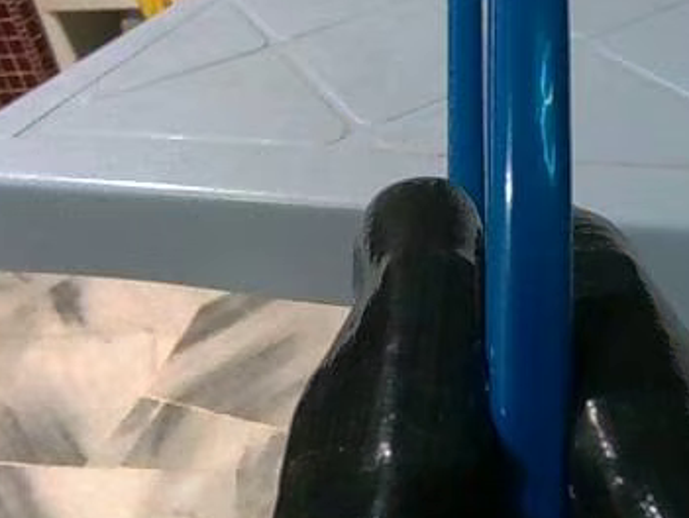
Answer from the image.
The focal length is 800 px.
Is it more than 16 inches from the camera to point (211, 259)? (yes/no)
No.
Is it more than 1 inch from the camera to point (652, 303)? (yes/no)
Yes.
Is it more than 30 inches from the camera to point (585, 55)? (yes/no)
No.
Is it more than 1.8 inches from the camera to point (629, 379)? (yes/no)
Yes.
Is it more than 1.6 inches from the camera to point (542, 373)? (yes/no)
Yes.
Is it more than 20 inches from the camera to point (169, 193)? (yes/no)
No.
